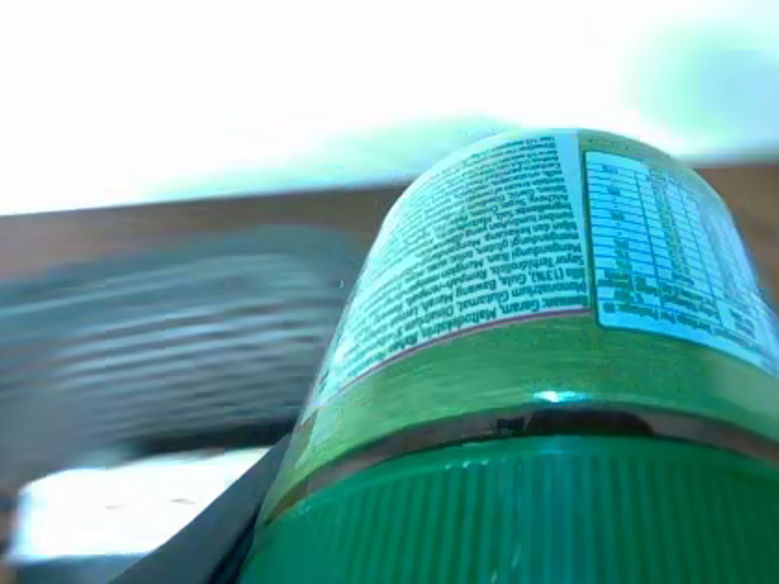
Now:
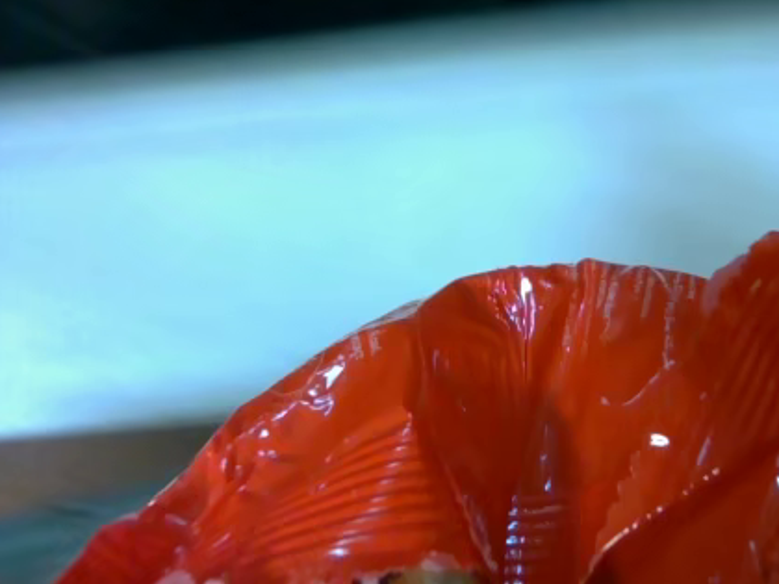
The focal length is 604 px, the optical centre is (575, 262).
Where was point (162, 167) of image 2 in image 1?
out of view
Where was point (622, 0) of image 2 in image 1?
out of view
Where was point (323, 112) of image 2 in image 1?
out of view
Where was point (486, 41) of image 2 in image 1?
out of view
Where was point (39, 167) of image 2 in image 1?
out of view
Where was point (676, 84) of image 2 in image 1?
out of view
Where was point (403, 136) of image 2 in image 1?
out of view
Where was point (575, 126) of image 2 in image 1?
out of view
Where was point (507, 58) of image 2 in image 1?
out of view
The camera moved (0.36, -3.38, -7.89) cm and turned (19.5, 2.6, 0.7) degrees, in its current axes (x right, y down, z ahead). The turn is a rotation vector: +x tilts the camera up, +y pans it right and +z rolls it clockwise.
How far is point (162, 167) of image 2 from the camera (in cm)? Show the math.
Match in image 1: out of view, so can't triangulate
Depth by eye ≈ 42.1 cm
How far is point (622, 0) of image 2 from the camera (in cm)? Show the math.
Match in image 1: out of view, so can't triangulate
Depth by eye ≈ 36.0 cm
